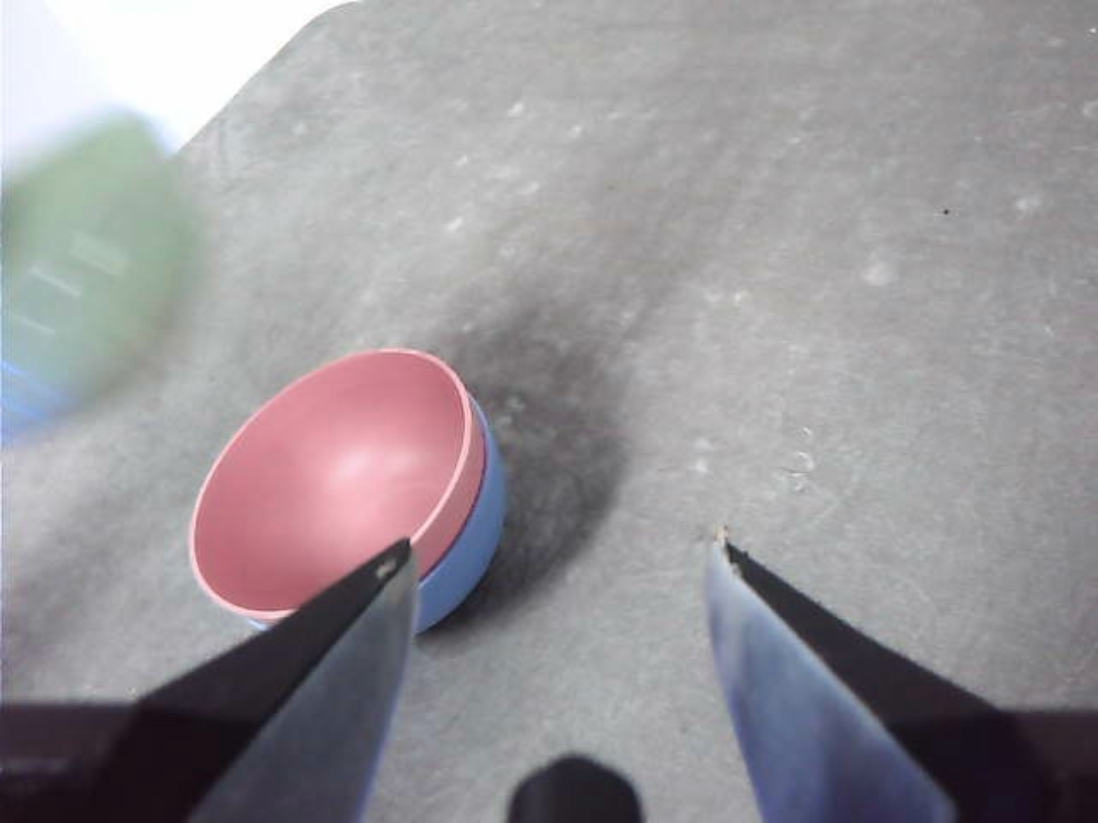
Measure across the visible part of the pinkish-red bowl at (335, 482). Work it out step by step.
Actual size ≈ 14.9 cm
Edges: (202, 486), (504, 493)
Size in the image = √((504 - 202)² + (493 - 486)²) = 302 px
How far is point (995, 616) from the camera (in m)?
0.32
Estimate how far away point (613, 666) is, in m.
0.36
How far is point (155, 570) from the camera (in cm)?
50.0
